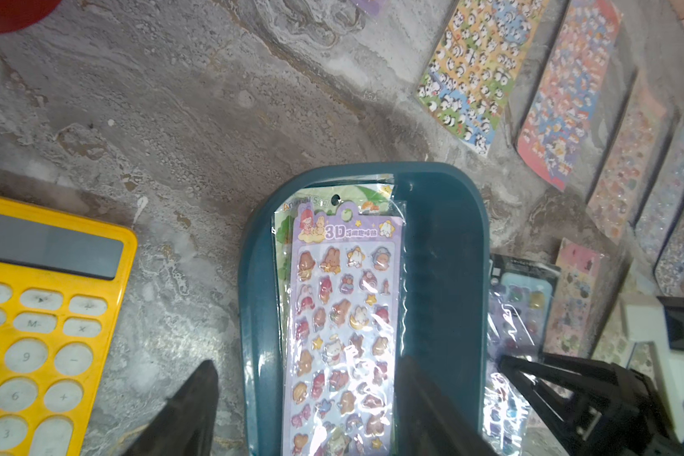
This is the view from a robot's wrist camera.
Q1. Where's the purple sticker sheet at (346, 245) relative to the claw, left or right?
A1. right

Q2. What left-right shift would put the TCP in line with the yellow calculator (centimeters)? No need to be exact.
A2. left by 14 cm

Q3. Distance the end effector must still advance to come level with the purple sticker sheet at (346, 245) (centimeters)? No need to be exact.
A3. ~11 cm

Q4. Quick check: fingertips to the yellow calculator, along the approach axis, how far (centimeters)? No need to be exact.
A4. ~5 cm

